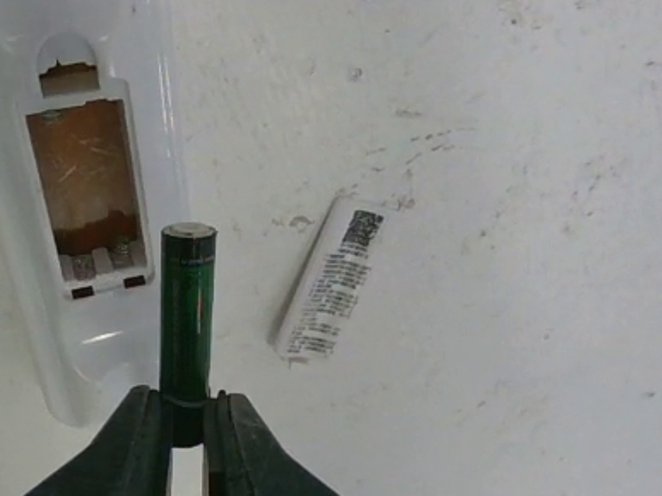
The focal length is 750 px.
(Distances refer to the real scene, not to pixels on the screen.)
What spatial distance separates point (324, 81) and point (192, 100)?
0.036m

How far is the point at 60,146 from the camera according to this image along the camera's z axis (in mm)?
161

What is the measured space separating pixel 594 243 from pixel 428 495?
0.134 m

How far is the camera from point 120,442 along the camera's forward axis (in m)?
0.102

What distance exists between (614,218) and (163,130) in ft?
0.567

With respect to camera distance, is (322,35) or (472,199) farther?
(472,199)

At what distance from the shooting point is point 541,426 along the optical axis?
0.338 meters

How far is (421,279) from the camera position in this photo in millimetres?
258

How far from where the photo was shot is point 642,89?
0.813ft

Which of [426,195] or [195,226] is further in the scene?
[426,195]

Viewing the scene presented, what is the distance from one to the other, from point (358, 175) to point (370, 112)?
0.019 m

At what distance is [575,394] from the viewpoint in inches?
13.06

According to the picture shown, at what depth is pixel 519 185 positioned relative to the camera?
0.822 ft

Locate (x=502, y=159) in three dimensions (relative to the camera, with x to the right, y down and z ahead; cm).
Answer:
(5.1, -2.6, 24.1)

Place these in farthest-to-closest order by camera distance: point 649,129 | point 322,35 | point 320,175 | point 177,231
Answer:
point 649,129 > point 320,175 > point 322,35 > point 177,231

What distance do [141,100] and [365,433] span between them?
0.585 feet

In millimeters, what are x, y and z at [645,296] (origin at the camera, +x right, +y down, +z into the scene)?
(119, 20, 310)

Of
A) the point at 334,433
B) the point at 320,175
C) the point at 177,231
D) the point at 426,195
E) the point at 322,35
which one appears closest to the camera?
the point at 177,231

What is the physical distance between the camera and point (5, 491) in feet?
0.783

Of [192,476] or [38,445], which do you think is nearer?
[38,445]

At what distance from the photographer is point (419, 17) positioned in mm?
203

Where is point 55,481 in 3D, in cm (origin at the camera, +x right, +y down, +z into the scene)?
(-3.4, 2.9, 8.7)

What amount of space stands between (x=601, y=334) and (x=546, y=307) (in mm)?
38
